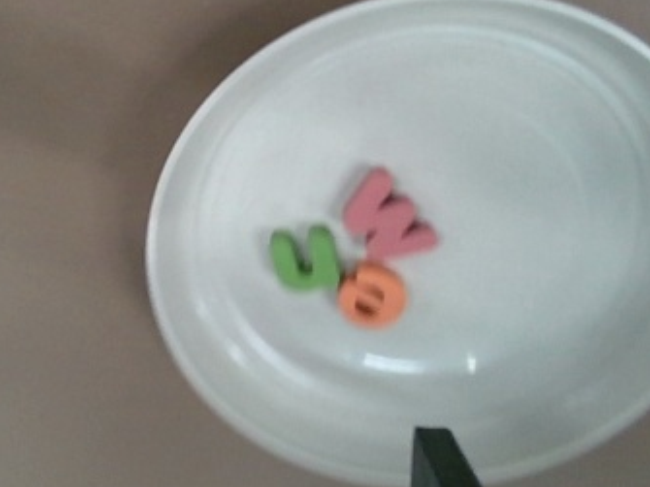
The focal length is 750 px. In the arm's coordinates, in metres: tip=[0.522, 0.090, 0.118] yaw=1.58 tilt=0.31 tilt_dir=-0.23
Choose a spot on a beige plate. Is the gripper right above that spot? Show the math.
Beige plate: at (592, 148)
Where the gripper would land: (237, 203)
Gap right in the image ≈ 0.121 m
Gap up in the image ≈ 0.023 m
Image right, in the arm's axes = (cos(yaw), sin(yaw)) = (cos(1.58), sin(1.58)) = (-0.009, 1.000)
Image up, in the arm's axes = (-sin(yaw), cos(yaw)) = (-1.000, -0.009)
Move = gap right × image right + gap up × image up = 0.121 × (-0.009, 1.000) + 0.023 × (-1.000, -0.009) = (-0.024, 0.121) m
Target = tip + move = (0.522, 0.090) + (-0.024, 0.121) = (0.498, 0.211) m
Distance to move = √((-0.024)² + 0.121²) = 0.123 m
Lined up (within 0.02 m)? 0.123 ≥ 0.02, so no
